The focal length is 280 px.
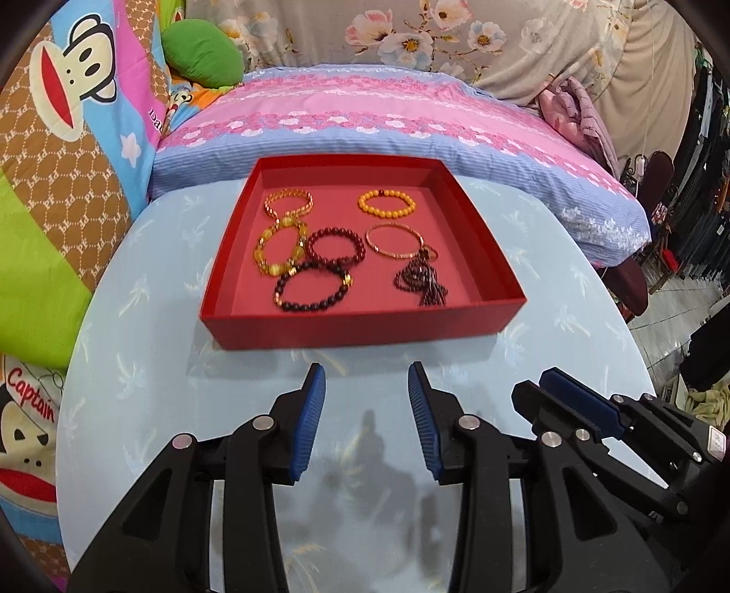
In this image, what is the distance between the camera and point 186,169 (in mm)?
371

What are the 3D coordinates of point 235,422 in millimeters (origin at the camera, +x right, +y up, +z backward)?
(-93, -91, -172)

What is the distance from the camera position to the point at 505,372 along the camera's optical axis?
0.212 m

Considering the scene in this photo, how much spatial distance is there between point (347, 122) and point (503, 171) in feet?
0.991

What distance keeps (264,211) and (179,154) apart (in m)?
0.240

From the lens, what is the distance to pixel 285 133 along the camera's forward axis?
39.0cm

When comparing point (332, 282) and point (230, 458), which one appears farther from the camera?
point (332, 282)

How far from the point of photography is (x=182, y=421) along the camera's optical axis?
165mm

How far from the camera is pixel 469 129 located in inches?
20.06

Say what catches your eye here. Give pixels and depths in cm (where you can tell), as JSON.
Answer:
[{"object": "dark tangled chain", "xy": [419, 281]}, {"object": "thin gold bangle", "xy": [394, 241]}, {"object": "green cushion", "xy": [203, 57]}, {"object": "red tray", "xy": [360, 325], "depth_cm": 19.0}]

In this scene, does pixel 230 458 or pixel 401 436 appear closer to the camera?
pixel 230 458

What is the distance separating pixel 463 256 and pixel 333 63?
1.075 m

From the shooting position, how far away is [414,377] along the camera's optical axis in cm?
11.3

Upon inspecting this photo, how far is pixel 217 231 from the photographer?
11.42 inches

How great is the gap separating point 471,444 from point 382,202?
316mm

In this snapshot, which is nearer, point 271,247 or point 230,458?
point 230,458

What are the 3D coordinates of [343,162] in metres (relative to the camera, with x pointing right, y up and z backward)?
(-0.028, 0.172, -0.332)

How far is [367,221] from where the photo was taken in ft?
1.029
